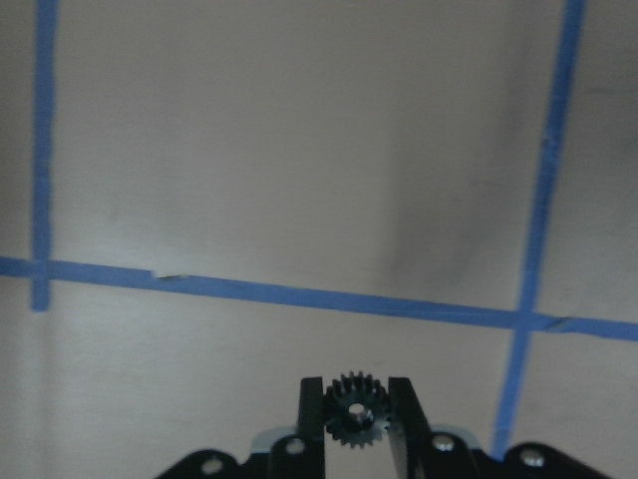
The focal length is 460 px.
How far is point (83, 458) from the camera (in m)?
0.247
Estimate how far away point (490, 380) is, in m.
0.248
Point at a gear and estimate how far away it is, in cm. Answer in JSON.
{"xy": [355, 401], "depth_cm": 14.0}
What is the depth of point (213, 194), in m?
0.226
